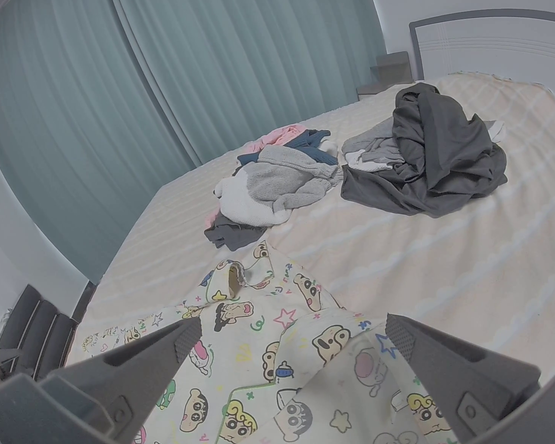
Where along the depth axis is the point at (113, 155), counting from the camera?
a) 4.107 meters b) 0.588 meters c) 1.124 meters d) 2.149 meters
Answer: c
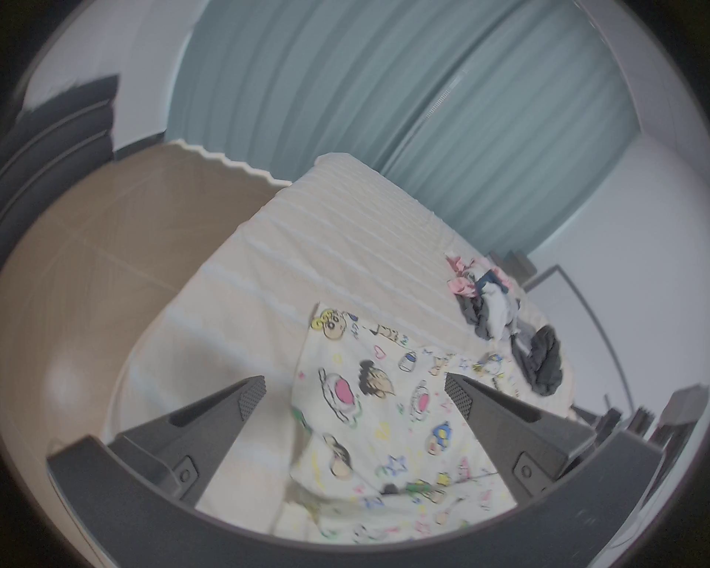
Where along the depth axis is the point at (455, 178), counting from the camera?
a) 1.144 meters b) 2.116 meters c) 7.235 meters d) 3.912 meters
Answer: a
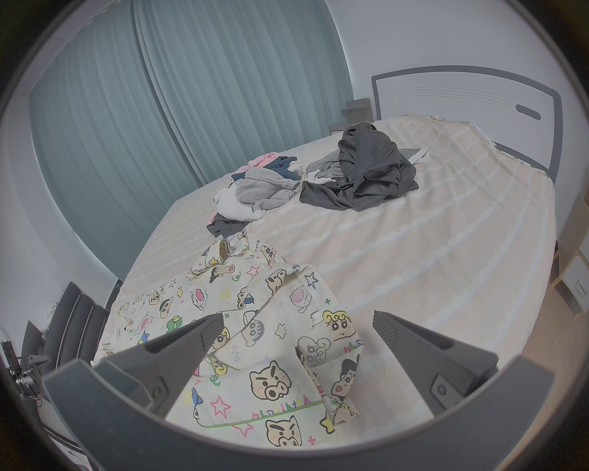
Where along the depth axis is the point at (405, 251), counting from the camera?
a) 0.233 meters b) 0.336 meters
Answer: a
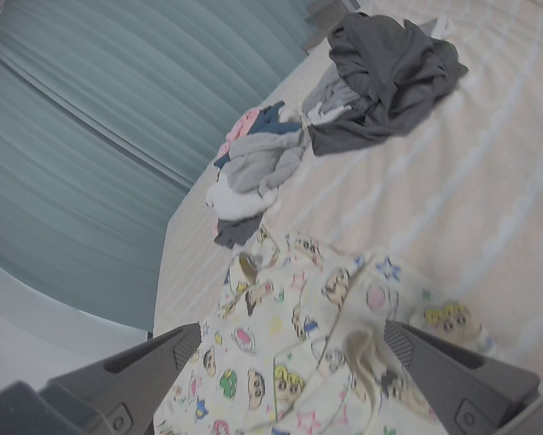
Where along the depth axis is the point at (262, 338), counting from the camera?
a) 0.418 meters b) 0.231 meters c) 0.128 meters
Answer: b
